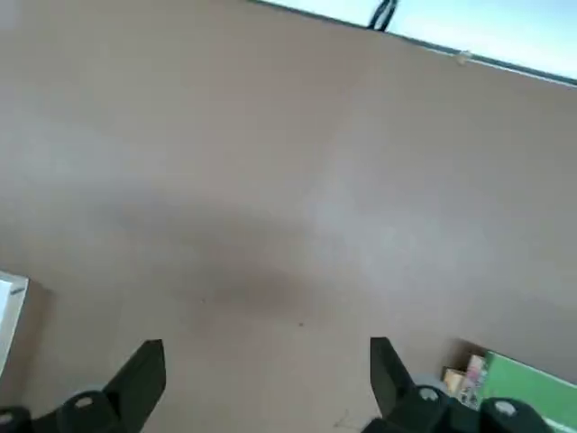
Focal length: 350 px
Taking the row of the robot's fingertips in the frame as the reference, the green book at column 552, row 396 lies below it.
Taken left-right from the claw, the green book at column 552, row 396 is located 229 mm to the right.
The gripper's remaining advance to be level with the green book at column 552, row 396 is 126 mm.
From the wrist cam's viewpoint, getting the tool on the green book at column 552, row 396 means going down.
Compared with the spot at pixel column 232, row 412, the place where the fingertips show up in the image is higher.
